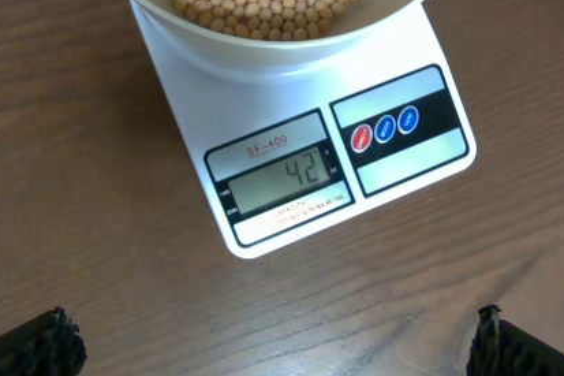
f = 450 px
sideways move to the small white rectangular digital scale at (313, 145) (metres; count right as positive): 0.018
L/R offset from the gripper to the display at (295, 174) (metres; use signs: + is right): 0.009
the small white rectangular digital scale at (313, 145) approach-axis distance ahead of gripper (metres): 0.154
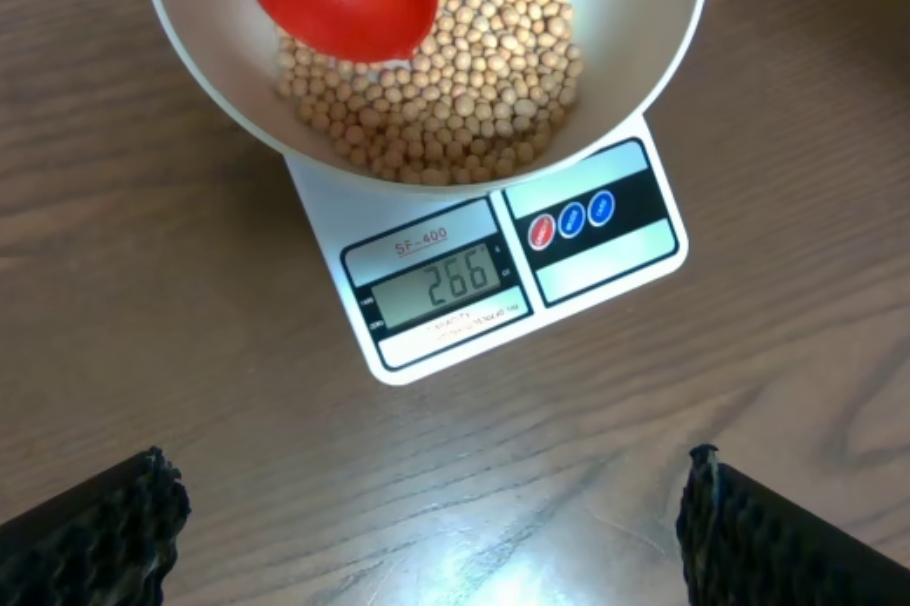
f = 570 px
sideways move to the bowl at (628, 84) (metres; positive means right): 0.074
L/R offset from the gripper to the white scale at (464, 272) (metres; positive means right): 0.013
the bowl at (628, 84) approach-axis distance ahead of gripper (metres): 0.158
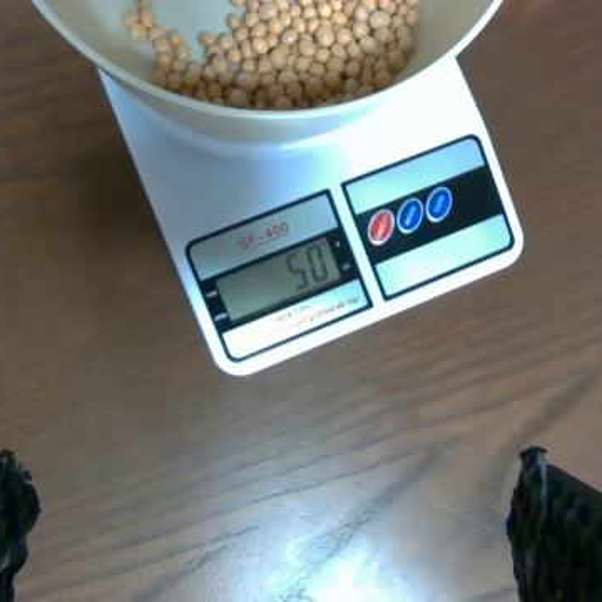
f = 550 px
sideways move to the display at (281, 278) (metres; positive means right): 0.003
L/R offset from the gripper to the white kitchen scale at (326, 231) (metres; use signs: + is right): 0.023
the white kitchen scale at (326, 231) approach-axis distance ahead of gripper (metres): 0.159
